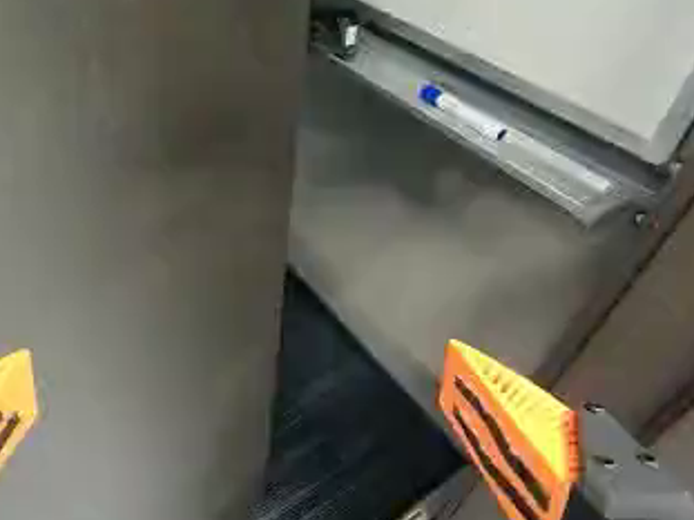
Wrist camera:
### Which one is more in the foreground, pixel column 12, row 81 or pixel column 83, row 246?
pixel column 12, row 81

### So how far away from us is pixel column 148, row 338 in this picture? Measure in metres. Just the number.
0.355

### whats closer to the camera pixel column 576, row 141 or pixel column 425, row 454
pixel column 576, row 141

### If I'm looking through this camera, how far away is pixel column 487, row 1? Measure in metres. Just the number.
0.623

